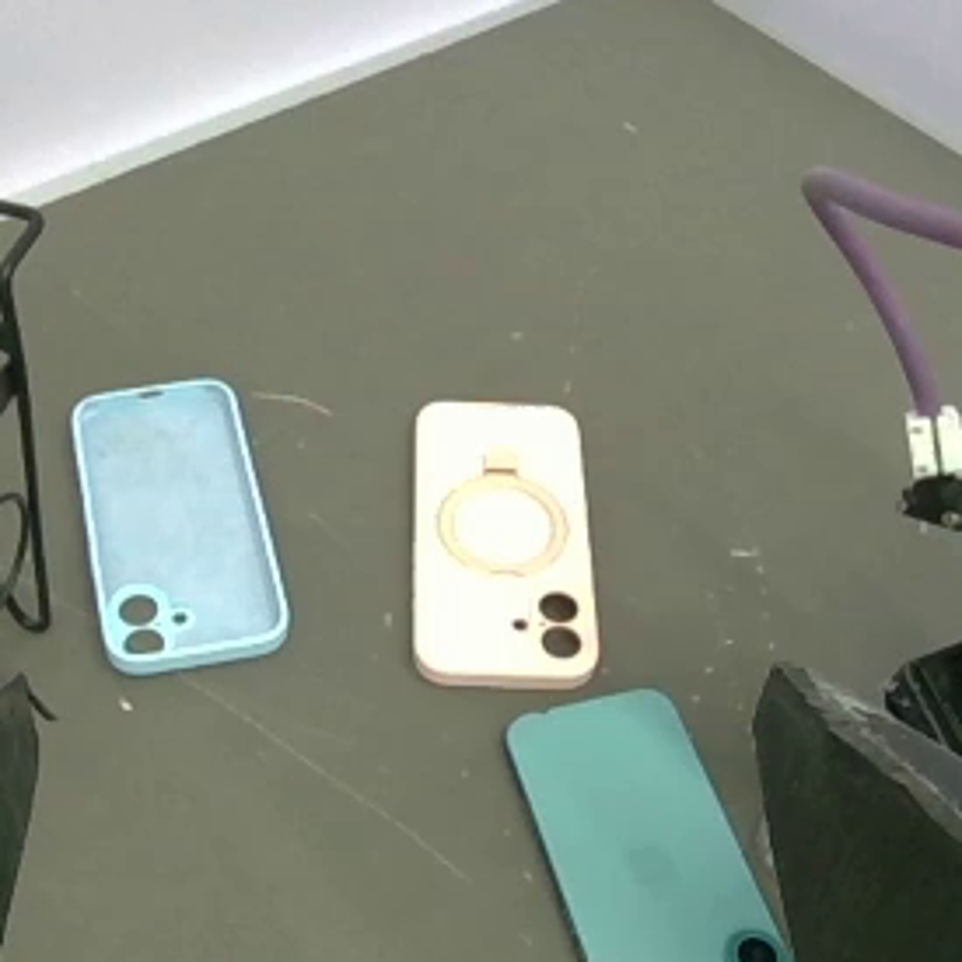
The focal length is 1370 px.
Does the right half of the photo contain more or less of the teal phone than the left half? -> More
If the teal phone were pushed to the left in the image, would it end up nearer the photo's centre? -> Yes
